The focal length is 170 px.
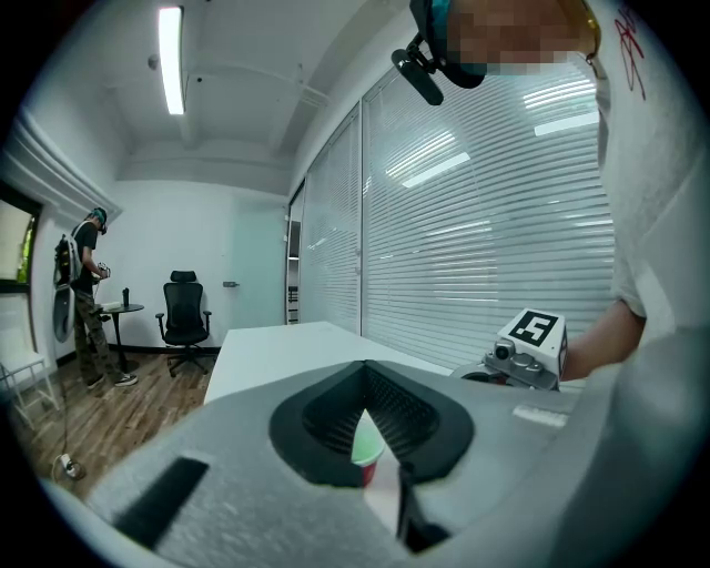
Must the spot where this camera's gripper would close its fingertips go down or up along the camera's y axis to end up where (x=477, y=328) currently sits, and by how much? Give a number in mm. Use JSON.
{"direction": "down", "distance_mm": 90}

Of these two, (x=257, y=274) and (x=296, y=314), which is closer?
(x=257, y=274)

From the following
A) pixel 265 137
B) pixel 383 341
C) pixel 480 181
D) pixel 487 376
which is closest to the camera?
pixel 487 376

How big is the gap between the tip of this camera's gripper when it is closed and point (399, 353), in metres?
0.555

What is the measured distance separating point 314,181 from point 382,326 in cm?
161.1

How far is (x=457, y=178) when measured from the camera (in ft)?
1.543

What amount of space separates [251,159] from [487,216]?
356.0 cm

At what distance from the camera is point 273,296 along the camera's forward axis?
2.464 m

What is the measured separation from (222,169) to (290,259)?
77.62 inches

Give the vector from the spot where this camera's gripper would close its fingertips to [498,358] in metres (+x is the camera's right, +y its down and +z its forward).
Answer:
(0.170, 0.049, 0.060)

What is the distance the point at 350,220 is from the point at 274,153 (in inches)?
117.90

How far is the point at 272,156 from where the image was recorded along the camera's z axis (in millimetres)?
2479

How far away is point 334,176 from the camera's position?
119.3 cm

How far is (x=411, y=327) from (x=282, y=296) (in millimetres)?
2426

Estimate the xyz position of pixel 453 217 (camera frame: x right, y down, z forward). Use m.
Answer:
(0.303, -0.207, 0.496)

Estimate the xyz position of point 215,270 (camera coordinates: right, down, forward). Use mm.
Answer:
(-2118, -151, 1977)

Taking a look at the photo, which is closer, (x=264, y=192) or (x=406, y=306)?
(x=406, y=306)

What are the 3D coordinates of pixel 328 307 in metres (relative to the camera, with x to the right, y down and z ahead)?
(-0.229, 0.192, 1.150)

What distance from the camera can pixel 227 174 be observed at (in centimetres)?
203.9

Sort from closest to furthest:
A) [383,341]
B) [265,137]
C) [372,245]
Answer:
1. [383,341]
2. [372,245]
3. [265,137]

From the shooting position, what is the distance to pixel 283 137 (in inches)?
85.93

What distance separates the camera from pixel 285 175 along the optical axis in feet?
8.625

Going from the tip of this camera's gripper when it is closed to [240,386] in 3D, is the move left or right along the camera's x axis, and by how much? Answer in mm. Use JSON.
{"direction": "left", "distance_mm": 325}

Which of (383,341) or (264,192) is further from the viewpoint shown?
(264,192)

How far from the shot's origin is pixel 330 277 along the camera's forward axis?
1147mm

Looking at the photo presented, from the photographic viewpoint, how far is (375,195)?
0.802 m

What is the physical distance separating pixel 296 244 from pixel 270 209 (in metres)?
0.755
